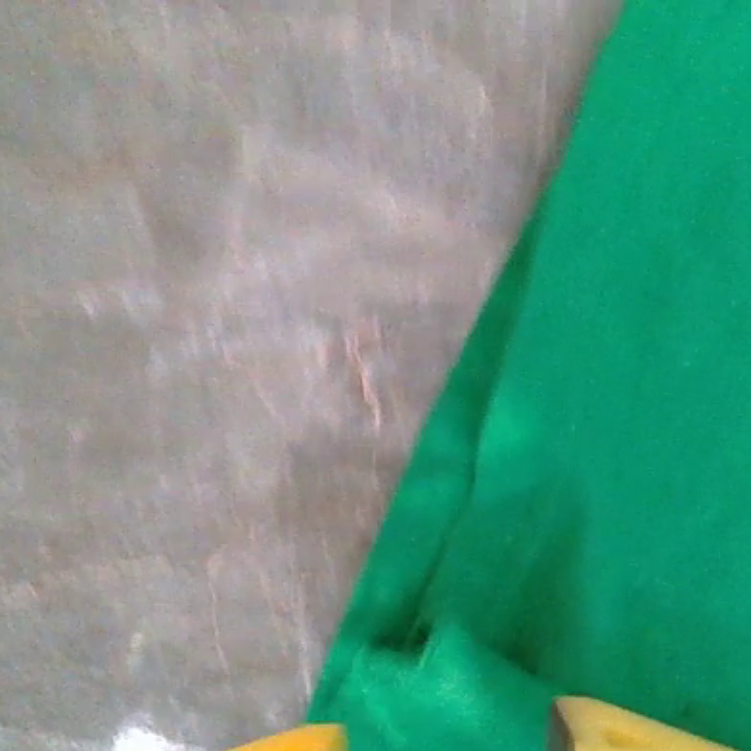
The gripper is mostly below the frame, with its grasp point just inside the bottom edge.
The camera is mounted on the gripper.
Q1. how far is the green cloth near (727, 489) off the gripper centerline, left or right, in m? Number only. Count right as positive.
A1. 0.064

